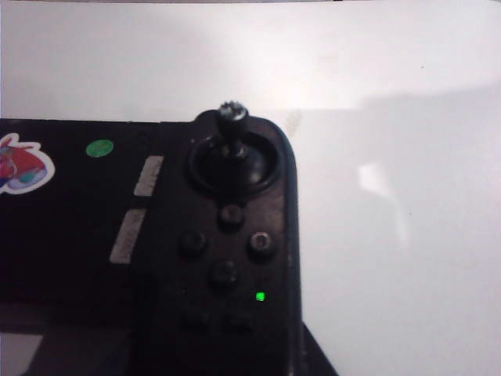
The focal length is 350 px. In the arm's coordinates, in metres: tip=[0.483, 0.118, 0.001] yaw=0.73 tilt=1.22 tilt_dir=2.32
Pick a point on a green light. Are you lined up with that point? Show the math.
Green light: pixel (260, 297)
Spot straight below the gripper: (221, 325)
Offset right in the picture ≈ 0.010 m
Offset up in the picture ≈ 0.002 m
Picture right, in the arm's axes = (cos(yaw), sin(yaw)) = (cos(0.73), sin(0.73)) = (0.745, 0.667)
Picture up, in the arm's axes = (-sin(yaw), cos(yaw)) = (-0.667, 0.745)
Move = offset right × picture right + offset up × picture up = 0.010 × (0.745, 0.667) + 0.002 × (-0.667, 0.745) = (0.006, 0.008) m
New position = tip + move = (0.483, 0.118) + (0.006, 0.008) = (0.489, 0.126) m
Distance to move = √(0.006² + 0.008²) = 0.010 m
Lined up (within 0.02 m)? 0.010 < 0.02, so yes
